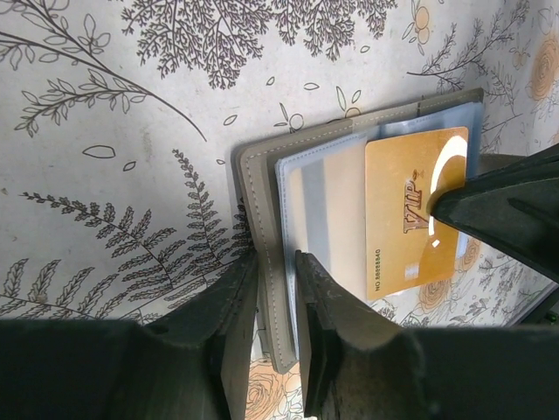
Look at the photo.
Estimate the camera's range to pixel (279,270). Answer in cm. approx. 15.3 centimeters
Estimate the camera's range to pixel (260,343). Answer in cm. approx. 16.7 centimeters
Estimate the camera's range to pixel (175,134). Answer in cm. approx. 12.1 centimeters
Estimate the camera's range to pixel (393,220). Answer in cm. approx. 18.2 centimeters
